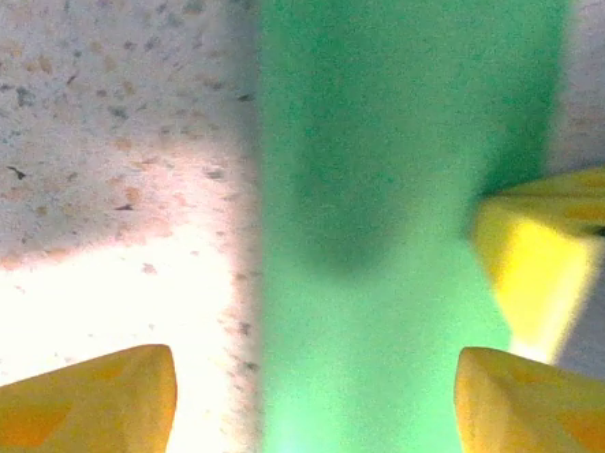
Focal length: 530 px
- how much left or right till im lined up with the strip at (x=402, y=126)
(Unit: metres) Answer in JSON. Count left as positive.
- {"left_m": -0.021}
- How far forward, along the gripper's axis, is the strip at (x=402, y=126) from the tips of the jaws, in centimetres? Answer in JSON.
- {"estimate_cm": 5.3}
